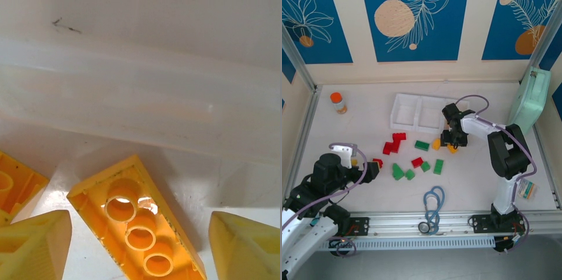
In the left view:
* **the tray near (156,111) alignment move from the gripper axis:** right: 0.6 cm, up: 4.2 cm
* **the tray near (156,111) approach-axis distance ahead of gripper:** 1.7 cm
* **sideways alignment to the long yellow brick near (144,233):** right: 0.2 cm
